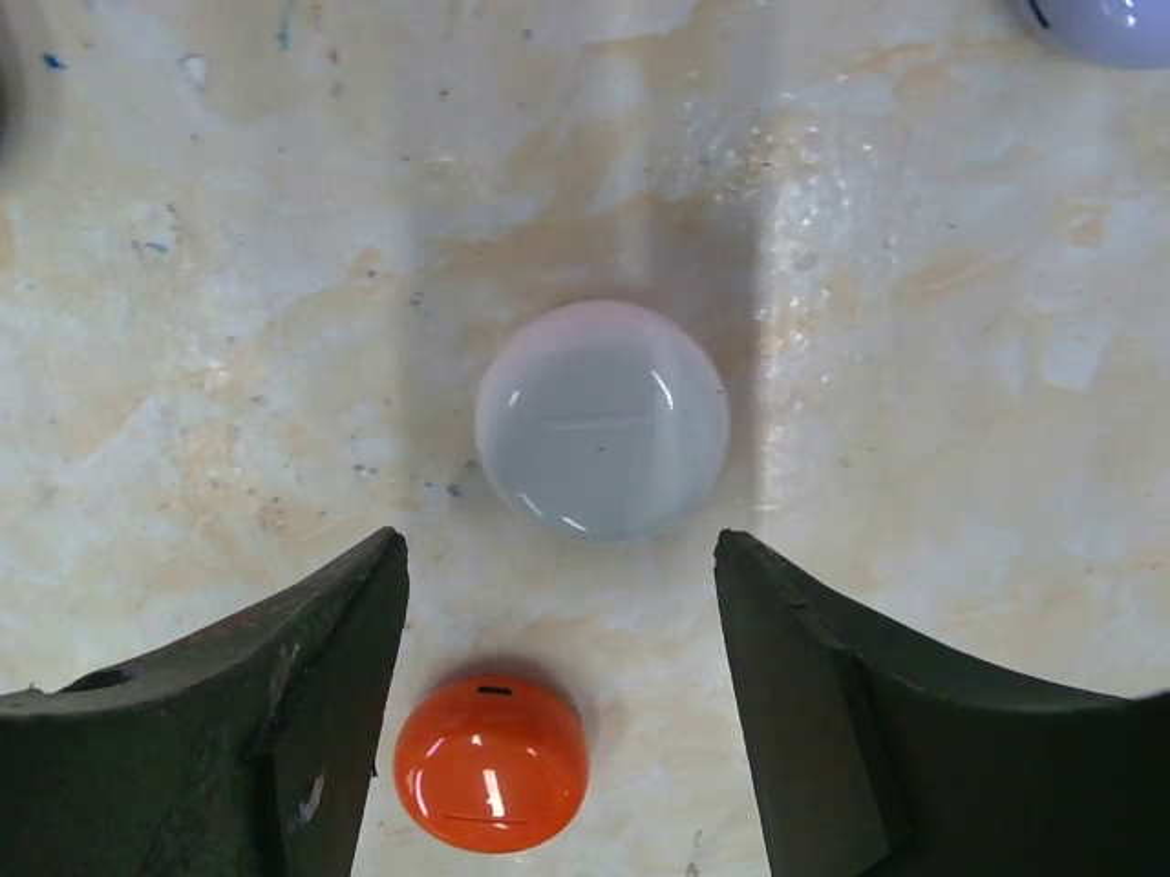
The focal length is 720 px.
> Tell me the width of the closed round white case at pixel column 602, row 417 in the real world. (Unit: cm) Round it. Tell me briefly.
Close to 5 cm.
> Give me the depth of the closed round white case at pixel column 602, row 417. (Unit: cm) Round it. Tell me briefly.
13 cm, roughly.
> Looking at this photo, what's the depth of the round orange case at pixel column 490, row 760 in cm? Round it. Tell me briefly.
About 17 cm from the camera.
